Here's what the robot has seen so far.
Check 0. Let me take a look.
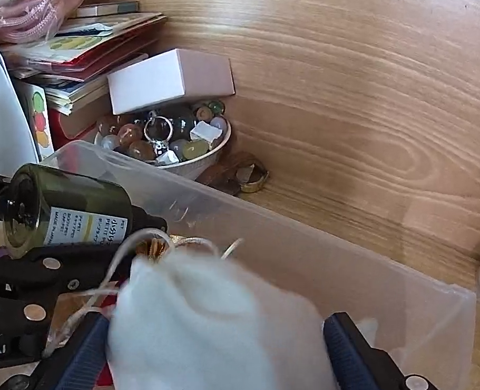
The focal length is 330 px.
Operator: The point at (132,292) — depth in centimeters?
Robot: I'd estimate 10.3 cm.
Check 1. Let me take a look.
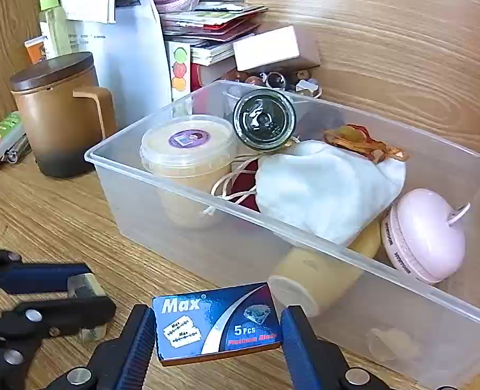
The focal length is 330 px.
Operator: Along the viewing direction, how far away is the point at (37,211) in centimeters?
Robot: Somewhere near 26.7 cm.
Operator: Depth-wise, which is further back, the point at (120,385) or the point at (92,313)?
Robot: the point at (92,313)
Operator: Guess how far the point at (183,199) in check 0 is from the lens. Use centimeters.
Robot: The depth is 17.8 cm.
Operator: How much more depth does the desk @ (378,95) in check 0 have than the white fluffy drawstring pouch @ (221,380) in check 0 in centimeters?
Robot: 13.9 cm more distance.
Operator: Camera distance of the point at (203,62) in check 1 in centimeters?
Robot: Close to 31.6 cm.
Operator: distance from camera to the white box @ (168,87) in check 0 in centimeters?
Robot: Its depth is about 21.0 cm.
